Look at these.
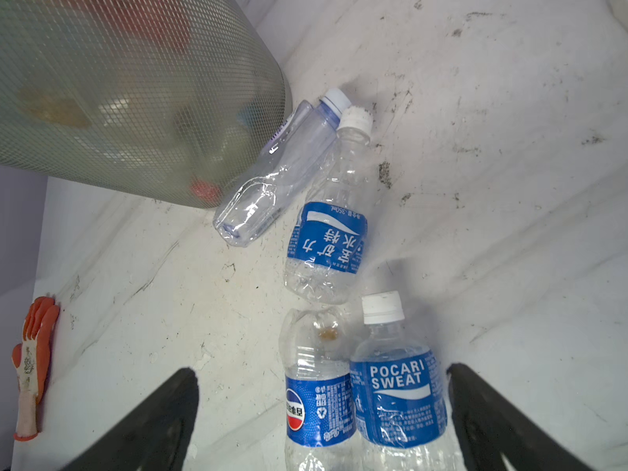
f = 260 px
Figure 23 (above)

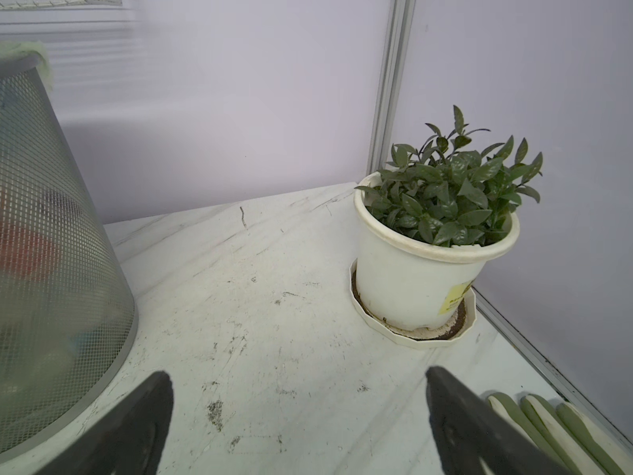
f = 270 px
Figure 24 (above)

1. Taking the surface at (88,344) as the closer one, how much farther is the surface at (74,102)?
about 13.6 cm
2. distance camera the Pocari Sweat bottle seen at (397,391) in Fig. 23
about 17.2 cm
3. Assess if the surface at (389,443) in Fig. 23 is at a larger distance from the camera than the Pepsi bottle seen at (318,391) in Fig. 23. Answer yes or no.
no
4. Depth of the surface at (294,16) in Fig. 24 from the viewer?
about 43.7 cm
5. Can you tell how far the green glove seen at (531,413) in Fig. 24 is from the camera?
about 28.0 cm
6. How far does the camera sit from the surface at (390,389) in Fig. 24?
about 29.8 cm
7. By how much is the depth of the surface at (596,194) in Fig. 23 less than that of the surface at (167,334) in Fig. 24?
14.3 cm
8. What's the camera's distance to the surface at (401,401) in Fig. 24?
about 29.0 cm
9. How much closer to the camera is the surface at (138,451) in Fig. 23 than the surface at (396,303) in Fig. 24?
25.3 cm
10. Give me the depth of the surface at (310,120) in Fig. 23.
about 25.4 cm
